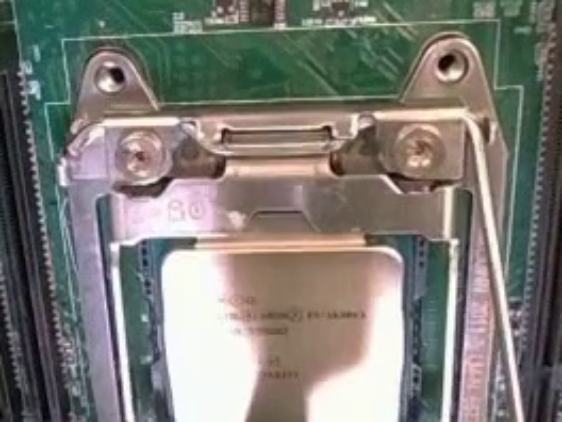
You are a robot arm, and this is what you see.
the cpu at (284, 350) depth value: 15 centimeters
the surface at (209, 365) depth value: 15 centimeters
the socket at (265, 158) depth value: 14 centimeters
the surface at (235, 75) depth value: 14 centimeters
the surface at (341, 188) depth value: 14 centimeters
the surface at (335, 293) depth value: 15 centimeters
